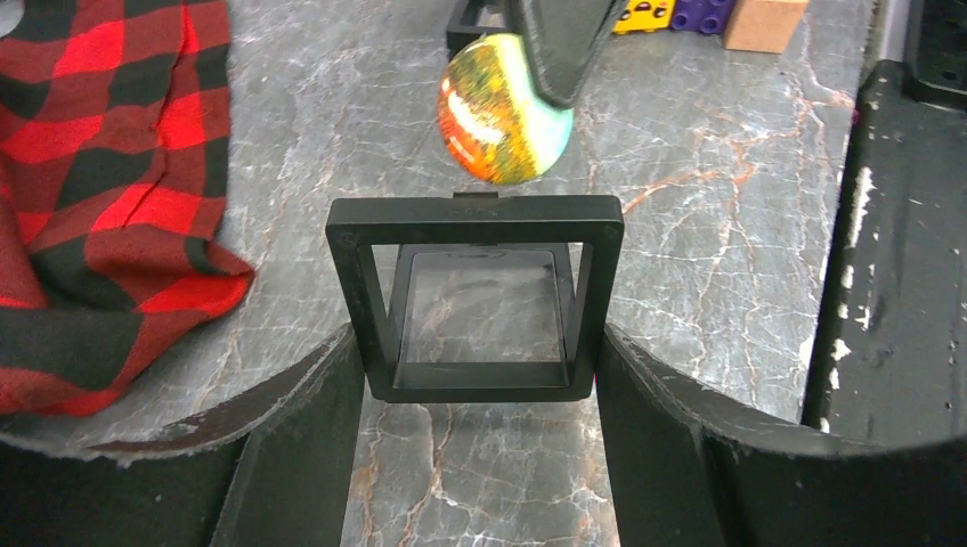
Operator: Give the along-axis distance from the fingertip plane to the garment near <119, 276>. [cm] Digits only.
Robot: 4
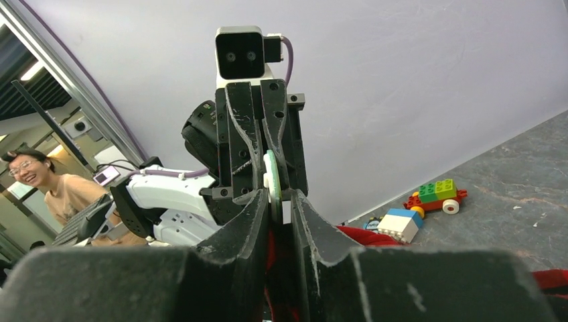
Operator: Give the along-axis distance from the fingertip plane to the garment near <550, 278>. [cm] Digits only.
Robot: 3
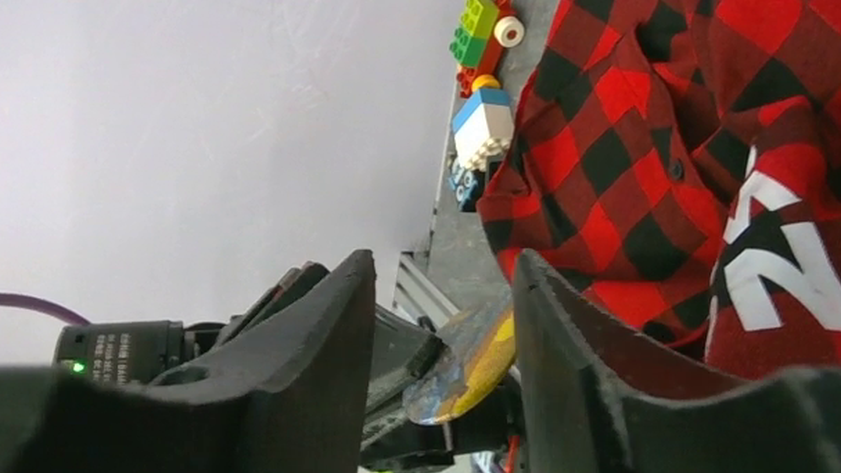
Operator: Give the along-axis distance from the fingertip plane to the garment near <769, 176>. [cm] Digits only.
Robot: 6
